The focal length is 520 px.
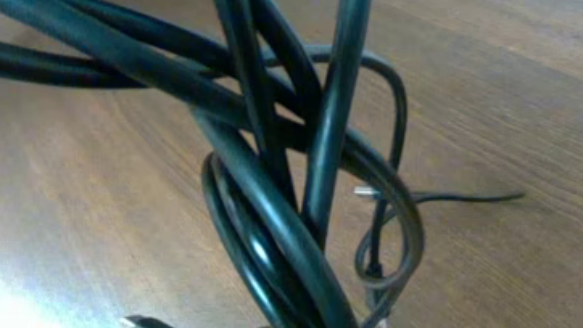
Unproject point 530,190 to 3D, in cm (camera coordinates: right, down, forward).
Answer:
(15.6, 1.7, 32.7)

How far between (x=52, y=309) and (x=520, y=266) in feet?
1.170

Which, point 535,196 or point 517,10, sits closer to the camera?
point 535,196

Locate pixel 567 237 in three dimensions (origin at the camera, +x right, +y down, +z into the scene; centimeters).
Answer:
(16.5, 4.3, 29.6)

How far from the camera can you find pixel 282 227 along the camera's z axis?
0.298 ft

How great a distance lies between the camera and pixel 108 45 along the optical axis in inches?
3.09

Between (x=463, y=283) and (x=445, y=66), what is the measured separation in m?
0.206

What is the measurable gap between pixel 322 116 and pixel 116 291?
36.6 centimetres

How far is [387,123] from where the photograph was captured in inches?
16.57

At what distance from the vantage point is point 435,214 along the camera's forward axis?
344 mm

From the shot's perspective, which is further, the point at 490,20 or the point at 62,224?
the point at 62,224

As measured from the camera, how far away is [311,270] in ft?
0.298

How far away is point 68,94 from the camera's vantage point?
26.23 inches

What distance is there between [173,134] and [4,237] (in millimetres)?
187

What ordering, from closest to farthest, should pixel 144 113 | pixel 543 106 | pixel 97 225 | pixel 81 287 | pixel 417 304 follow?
pixel 417 304 → pixel 543 106 → pixel 81 287 → pixel 97 225 → pixel 144 113

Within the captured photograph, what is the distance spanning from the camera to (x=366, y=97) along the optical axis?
45.1cm

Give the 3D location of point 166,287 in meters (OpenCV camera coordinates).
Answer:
(-0.093, 0.093, 0.396)

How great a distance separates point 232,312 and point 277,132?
28.9 cm

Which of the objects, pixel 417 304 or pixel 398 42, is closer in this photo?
pixel 417 304

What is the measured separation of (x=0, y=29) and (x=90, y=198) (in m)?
0.450

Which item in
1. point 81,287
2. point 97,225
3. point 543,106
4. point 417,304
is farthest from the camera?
point 97,225

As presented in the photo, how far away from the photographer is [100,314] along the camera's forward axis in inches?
15.90

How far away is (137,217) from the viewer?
46.2 cm
